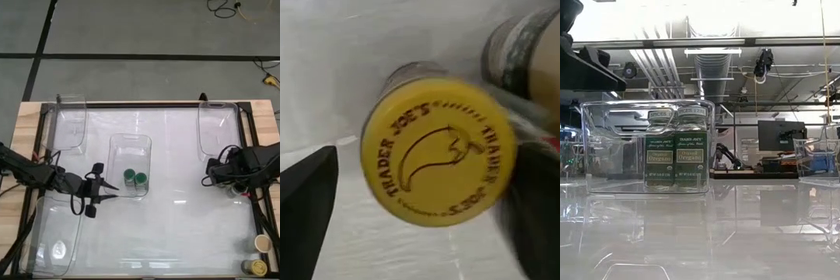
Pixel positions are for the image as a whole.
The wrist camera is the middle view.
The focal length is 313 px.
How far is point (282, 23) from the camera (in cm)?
19.5
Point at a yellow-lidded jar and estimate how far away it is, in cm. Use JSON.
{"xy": [439, 164], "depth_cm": 9.6}
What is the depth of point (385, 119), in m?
0.092
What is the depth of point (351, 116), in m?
0.207
